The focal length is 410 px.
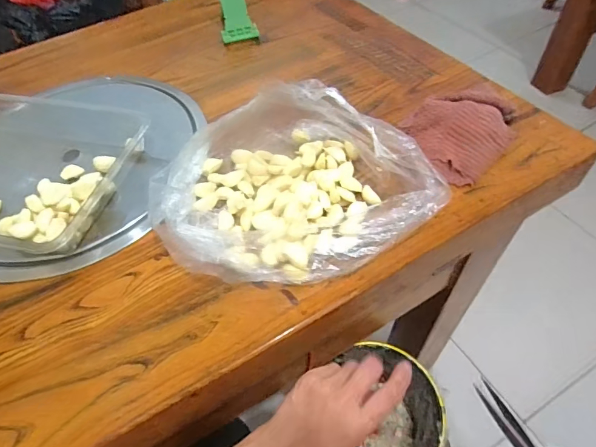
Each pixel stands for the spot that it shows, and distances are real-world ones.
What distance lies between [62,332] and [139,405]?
0.398 feet

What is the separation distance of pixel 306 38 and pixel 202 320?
557 millimetres

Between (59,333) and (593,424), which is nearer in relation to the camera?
(59,333)

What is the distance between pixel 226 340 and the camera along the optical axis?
39.9 centimetres

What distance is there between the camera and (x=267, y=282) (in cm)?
43.6

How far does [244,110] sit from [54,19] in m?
1.618

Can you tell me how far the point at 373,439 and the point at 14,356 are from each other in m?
0.732

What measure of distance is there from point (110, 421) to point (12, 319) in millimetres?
168

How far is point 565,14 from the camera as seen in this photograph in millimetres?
1564

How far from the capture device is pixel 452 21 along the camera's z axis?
1.865 meters

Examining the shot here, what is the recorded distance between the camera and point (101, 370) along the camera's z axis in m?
0.390

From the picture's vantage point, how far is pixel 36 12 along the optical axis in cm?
161.6

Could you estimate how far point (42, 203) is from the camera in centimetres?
44.8

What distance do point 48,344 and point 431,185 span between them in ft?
1.397

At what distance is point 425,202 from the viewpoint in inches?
16.68

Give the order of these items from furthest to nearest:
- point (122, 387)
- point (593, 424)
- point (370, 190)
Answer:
point (593, 424) > point (370, 190) > point (122, 387)

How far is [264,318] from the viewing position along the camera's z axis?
410 millimetres

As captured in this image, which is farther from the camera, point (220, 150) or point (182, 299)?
point (220, 150)

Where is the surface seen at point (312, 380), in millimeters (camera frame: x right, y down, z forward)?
(13, 137, 359)

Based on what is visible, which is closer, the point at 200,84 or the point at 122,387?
the point at 122,387

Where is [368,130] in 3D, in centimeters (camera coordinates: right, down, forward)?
(7.8, -10.3, 44.8)

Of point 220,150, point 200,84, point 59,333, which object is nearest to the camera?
point 59,333

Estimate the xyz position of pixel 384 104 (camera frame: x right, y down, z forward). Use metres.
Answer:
(0.126, -0.174, 0.593)
